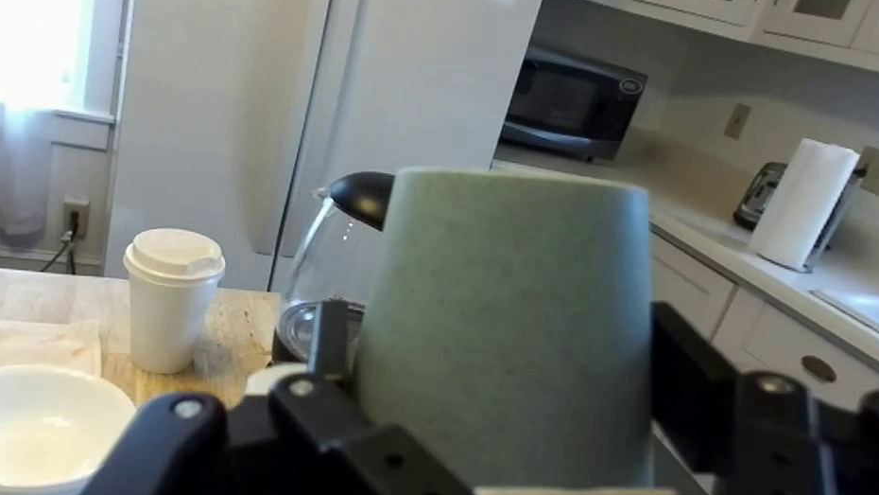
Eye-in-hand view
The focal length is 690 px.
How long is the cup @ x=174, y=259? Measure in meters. In real life, the cup @ x=174, y=259 is about 0.136 m long.
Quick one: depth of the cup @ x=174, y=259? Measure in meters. From the viewpoint of this photo, the cup @ x=174, y=259 is 0.620 m away.
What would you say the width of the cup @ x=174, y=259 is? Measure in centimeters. Width-wise, the cup @ x=174, y=259 comes in at 7.1 cm.
